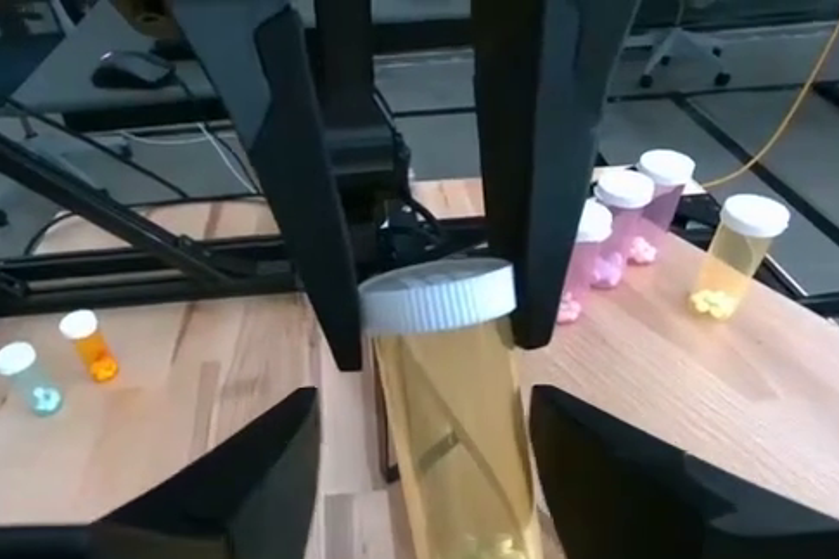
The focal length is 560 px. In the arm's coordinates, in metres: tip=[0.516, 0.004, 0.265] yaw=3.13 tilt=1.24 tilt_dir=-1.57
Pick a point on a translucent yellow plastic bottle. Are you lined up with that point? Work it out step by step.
Translucent yellow plastic bottle: pixel (753, 215)
Where the gripper would land if lowered vertically: (436, 406)
Error right in the image ~ 0.157 m
Error up in the image ~ 0.153 m
Image right, in the arm's axes = (cos(yaw), sin(yaw)) = (cos(3.13), sin(3.13)) = (-1.000, 0.012)
Image up, in the arm's axes = (-sin(yaw), cos(yaw)) = (-0.012, -1.000)
Move = error right * image right + error up * image up = 0.157 * (-1.000, 0.012) + 0.153 * (-0.012, -1.000) = (-0.159, -0.151) m
Target = tip + move = (0.516, 0.004) + (-0.159, -0.151) = (0.357, -0.147) m
Distance to move = sqrt((-0.159)**2 + (-0.151)**2) = 0.219 m
Lined up (within 0.02 m)? 0.219 >= 0.02, so no
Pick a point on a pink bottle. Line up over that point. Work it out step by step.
Pink bottle: pixel (621, 191)
Where the gripper would land if lowered vertically: (436, 406)
Error right in the image ~ 0.105 m
Error up in the image ~ 0.177 m
Image right, in the arm's axes = (cos(yaw), sin(yaw)) = (cos(3.13), sin(3.13)) = (-1.000, 0.012)
Image up, in the arm's axes = (-sin(yaw), cos(yaw)) = (-0.012, -1.000)
Move = error right * image right + error up * image up = 0.105 * (-1.000, 0.012) + 0.177 * (-0.012, -1.000) = (-0.107, -0.176) m
Target = tip + move = (0.516, 0.004) + (-0.107, -0.176) = (0.409, -0.172) m
Distance to move = sqrt((-0.107)**2 + (-0.176)**2) = 0.206 m
Already lined up (within 0.02 m)? 0.206 >= 0.02, so no
